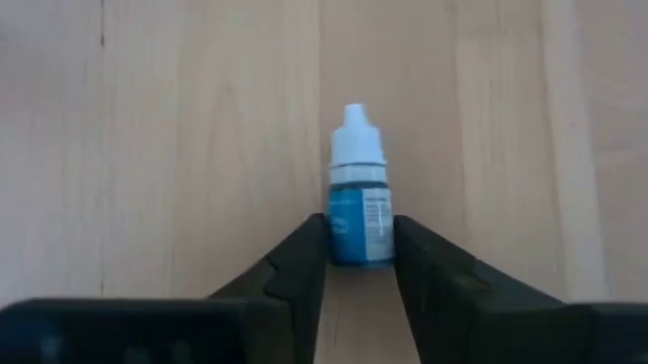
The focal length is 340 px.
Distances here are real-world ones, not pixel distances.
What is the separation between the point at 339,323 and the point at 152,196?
66 millimetres

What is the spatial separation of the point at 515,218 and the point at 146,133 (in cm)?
11.5

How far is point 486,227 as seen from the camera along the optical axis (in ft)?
0.337

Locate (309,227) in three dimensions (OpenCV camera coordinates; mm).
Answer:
(-4, 13, 97)

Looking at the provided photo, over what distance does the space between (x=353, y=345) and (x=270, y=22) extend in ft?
0.332

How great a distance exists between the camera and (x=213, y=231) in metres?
0.100

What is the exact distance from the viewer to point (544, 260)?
0.102 metres

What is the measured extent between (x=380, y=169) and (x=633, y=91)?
0.091 metres

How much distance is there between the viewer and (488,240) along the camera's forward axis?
0.102 m

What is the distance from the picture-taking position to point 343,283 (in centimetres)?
9.8

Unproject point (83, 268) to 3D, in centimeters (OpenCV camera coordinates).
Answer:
(-6.9, 2.5, 9.7)

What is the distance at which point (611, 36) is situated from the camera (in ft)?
0.365

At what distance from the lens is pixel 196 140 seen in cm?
10.3

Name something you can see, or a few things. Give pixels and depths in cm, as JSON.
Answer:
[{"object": "blue food coloring bottle", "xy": [357, 221], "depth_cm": 8.9}]

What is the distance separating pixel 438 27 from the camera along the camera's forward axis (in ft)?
0.360
